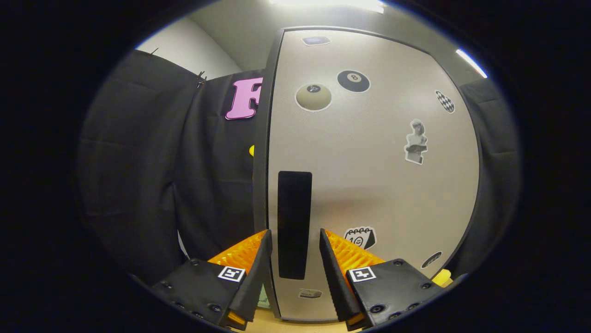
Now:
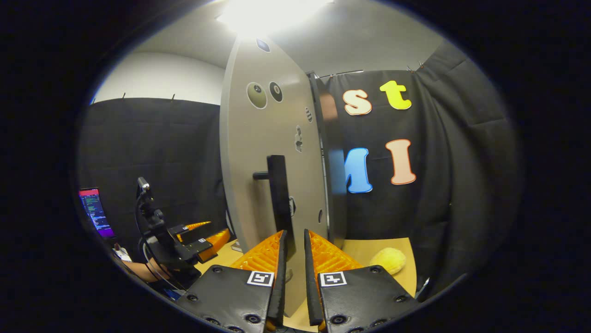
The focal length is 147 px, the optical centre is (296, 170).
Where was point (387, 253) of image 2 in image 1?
hidden
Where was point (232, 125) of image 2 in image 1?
moved
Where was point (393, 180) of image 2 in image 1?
hidden
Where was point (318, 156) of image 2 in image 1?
hidden
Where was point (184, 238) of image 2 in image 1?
moved
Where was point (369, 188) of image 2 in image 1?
hidden
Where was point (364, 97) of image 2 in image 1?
hidden
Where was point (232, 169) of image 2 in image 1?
moved
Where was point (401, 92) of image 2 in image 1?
hidden
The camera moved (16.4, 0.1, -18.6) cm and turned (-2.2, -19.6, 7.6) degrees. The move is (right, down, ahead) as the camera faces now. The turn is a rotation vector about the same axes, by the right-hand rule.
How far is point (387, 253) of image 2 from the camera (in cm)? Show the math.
In image 1: hidden, so can't triangulate
Depth by eye ≈ 44.8 cm
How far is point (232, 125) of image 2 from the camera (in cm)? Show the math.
In image 1: it moved, so can't triangulate
Depth by eye ≈ 12.4 cm
